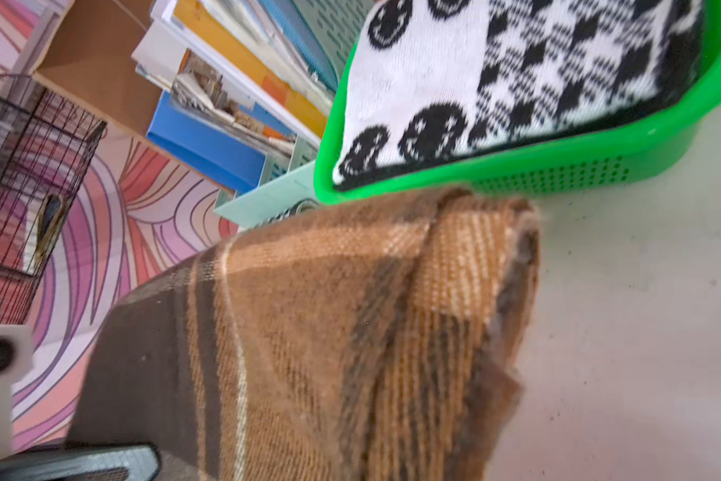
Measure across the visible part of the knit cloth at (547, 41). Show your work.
Actual size ≈ 30.7 cm
Opposite edges: (346, 89), (703, 4)
Size in pixels = sqrt((703 - 346)^2 + (89 - 4)^2) = 367 px
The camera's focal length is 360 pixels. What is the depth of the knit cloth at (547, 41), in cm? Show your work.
Depth = focal length * actual size / size in pixels = 360 * 30.7 / 367 = 30.1 cm
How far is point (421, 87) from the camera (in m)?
0.337
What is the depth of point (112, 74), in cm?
45.7
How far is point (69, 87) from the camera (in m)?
0.423
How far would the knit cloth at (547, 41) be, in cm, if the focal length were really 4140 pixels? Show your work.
Depth = focal length * actual size / size in pixels = 4140 * 30.7 / 367 = 346.3 cm
